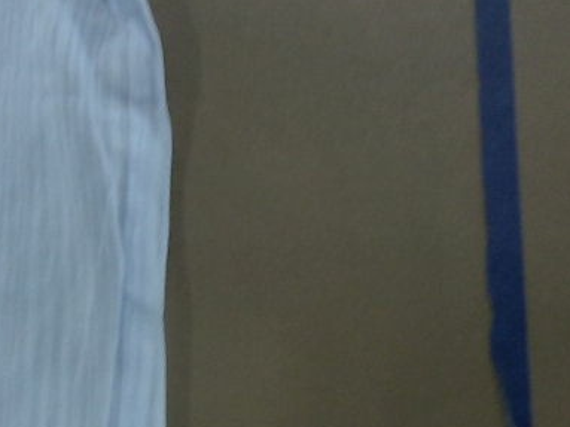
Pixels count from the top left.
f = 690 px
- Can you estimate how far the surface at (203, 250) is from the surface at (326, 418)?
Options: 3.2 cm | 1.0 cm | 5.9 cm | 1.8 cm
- 5.9 cm
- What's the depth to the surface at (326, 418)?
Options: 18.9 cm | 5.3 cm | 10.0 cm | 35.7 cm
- 18.9 cm
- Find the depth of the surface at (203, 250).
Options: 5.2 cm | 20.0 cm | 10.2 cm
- 20.0 cm
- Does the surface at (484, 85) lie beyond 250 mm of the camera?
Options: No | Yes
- No
